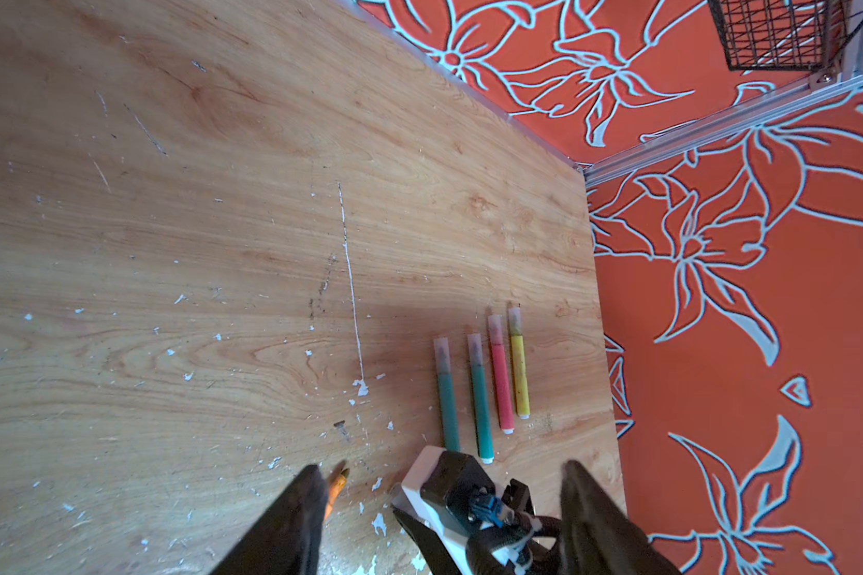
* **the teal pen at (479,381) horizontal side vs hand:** right
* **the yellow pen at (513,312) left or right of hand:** right
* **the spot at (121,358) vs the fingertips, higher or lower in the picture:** higher
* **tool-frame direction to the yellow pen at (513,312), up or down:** down
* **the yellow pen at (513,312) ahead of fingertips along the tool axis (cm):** 34.2
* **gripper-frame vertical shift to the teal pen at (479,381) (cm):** down: 18.5
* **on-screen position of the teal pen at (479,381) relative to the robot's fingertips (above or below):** above
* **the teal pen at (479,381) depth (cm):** 39.8
